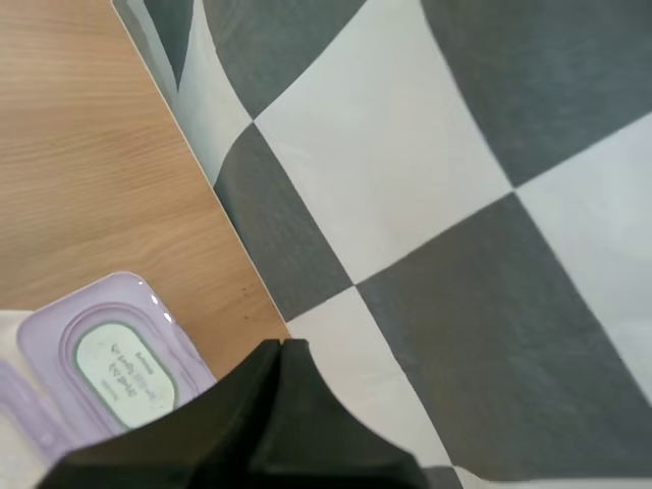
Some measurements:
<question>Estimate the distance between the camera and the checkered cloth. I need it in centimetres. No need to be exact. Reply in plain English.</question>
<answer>I'd say 22 cm.</answer>
